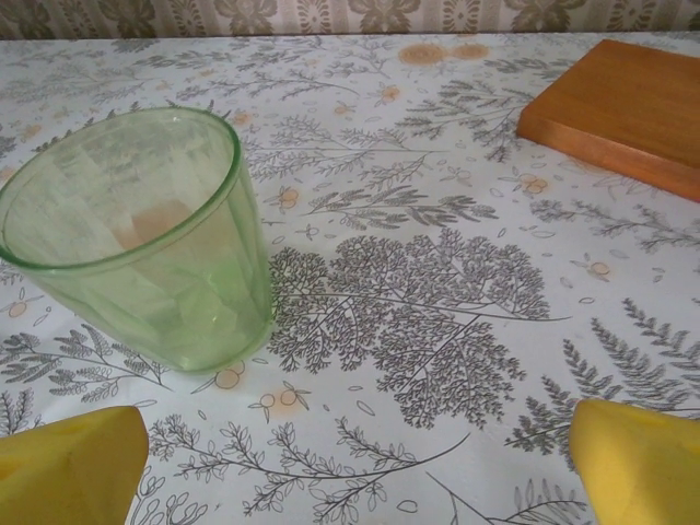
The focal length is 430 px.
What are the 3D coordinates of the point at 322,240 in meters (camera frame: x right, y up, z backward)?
(-0.017, 0.012, -0.239)

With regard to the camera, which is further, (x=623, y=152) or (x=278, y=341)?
(x=623, y=152)

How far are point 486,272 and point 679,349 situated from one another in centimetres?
8.5

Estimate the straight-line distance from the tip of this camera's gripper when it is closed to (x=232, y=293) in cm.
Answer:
8.3

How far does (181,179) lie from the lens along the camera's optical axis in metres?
0.184

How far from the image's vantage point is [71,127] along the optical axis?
0.352m

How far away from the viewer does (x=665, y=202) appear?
0.749 feet

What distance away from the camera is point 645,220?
223 millimetres

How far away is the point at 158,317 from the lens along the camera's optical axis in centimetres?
14.1

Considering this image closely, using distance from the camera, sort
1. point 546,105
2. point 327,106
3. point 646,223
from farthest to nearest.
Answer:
point 327,106 → point 546,105 → point 646,223

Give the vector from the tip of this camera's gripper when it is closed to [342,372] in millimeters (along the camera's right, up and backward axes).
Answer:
(-6, -12, -93)

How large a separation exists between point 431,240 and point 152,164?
14.0cm

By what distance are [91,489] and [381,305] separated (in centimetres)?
14.5

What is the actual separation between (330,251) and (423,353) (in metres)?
0.077

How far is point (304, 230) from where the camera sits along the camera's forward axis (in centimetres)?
24.5

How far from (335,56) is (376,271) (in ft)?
0.825

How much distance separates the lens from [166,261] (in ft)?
0.410

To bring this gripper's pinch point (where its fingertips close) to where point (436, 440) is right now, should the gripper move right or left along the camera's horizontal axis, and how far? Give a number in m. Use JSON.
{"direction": "right", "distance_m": 0.031}

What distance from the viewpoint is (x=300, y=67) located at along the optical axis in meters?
0.375

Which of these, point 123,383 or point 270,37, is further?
point 270,37

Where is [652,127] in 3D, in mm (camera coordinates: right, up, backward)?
(171, 77, -241)

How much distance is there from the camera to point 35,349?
0.211 metres

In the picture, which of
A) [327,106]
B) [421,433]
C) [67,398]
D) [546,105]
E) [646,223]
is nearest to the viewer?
[421,433]

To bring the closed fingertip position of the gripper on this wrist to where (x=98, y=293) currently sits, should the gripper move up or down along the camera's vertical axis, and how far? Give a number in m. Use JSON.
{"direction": "up", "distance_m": 0.026}

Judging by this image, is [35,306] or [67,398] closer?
[67,398]

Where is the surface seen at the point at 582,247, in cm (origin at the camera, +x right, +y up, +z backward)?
(11.6, 0.7, -21.5)

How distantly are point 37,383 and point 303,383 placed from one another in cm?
12.8
